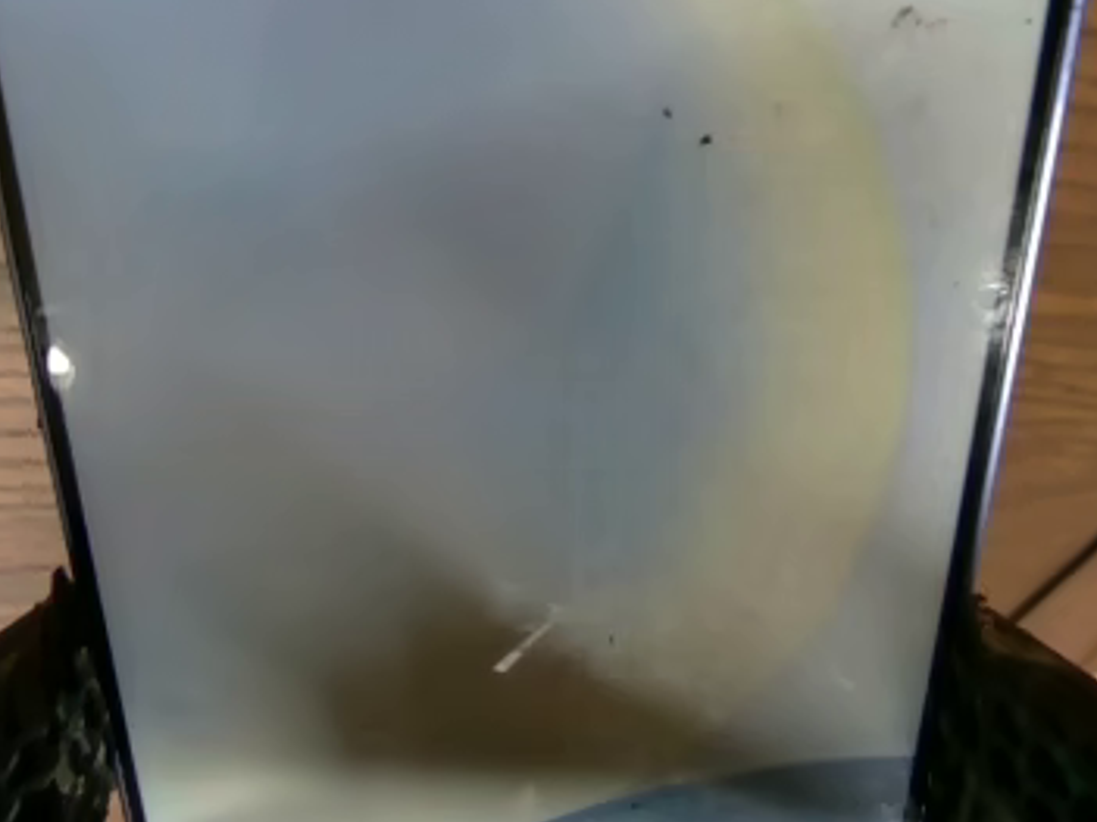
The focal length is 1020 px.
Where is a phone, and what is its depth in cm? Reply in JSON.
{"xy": [520, 39], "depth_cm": 6.8}
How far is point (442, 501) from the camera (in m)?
0.082
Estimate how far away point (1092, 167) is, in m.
0.230
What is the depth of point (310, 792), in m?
0.094
